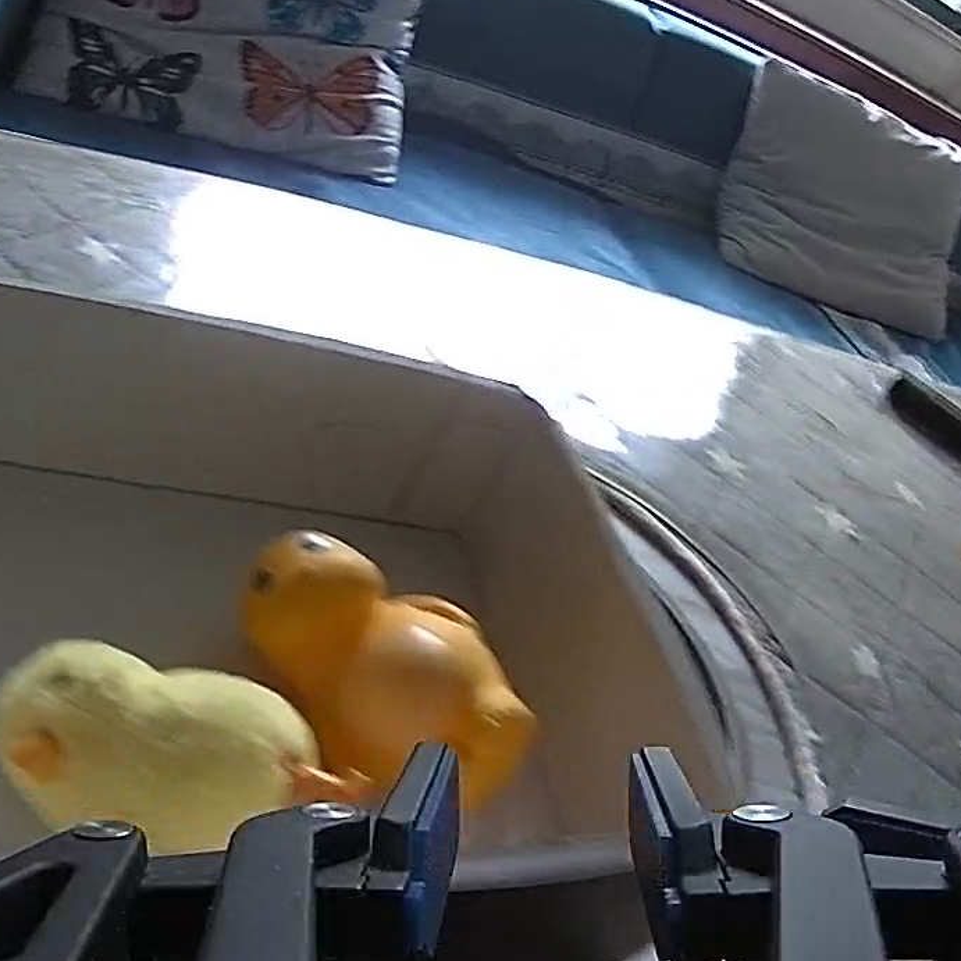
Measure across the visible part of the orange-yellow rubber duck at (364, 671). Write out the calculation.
Actual size ≈ 8.9 cm
Edges: (242, 602), (519, 760)
Size in pixels = √((519 - 242)² + (760 - 602)²) = 319 px
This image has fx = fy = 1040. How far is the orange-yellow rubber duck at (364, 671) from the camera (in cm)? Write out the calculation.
Depth = focal length · actual size / size in pixels = 1040 · 8.9 / 319 = 29.0 cm
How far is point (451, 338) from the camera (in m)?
0.526
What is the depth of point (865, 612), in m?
0.496
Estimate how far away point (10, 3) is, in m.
1.151
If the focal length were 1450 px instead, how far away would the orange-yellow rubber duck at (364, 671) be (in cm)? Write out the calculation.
Depth = focal length · actual size / size in pixels = 1450 · 8.9 / 319 = 40.5 cm
